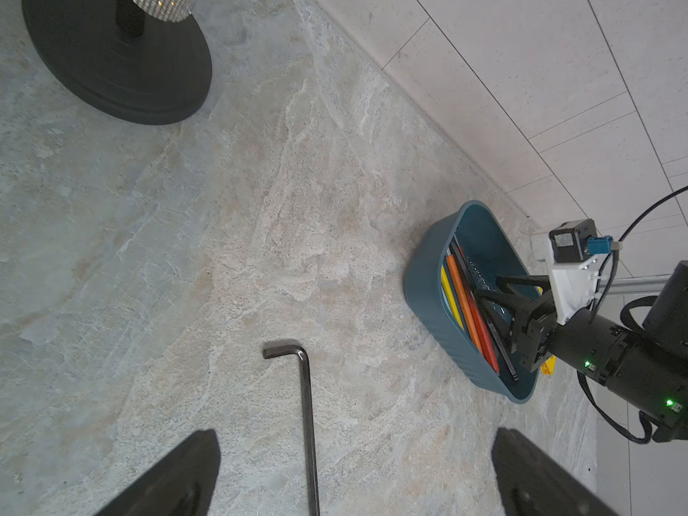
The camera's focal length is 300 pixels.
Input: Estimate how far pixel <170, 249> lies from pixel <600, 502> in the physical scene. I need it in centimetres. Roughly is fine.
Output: About 26 centimetres.
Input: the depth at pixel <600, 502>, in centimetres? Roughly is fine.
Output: About 6 centimetres.
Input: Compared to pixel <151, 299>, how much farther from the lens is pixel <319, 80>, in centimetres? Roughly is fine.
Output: About 11 centimetres.
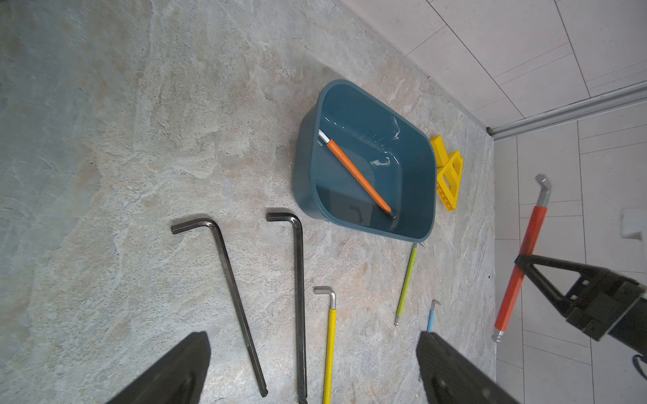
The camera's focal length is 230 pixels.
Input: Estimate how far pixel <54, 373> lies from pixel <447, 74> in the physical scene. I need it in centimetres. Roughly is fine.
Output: About 73 centimetres.
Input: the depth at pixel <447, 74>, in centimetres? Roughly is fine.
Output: About 51 centimetres.
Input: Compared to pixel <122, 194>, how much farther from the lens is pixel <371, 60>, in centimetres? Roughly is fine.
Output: About 20 centimetres.
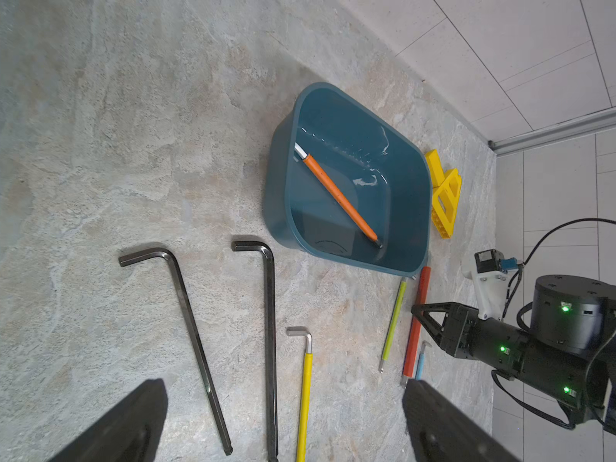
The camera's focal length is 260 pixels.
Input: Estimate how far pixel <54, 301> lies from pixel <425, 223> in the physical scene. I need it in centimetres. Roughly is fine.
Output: About 40 centimetres.
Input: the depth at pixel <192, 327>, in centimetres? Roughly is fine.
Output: About 22 centimetres.
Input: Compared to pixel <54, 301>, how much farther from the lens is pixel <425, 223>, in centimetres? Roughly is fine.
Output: About 21 centimetres.
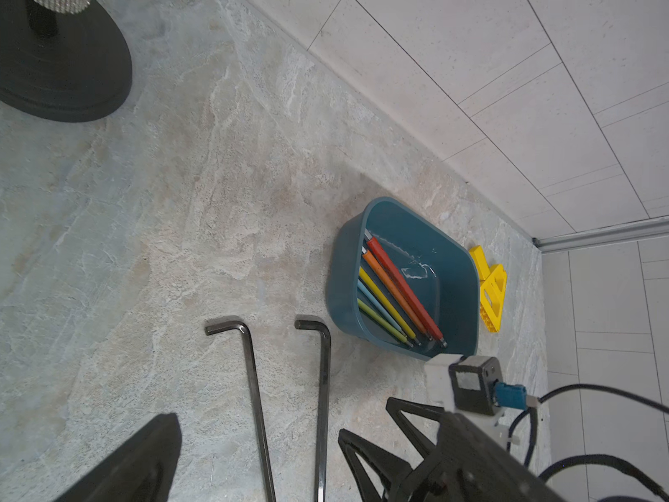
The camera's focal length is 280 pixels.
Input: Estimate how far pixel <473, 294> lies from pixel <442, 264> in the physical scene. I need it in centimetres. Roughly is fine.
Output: About 6 centimetres.
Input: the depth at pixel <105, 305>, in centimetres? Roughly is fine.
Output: About 20 centimetres.
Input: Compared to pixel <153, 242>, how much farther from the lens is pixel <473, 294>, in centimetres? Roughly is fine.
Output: About 20 centimetres.
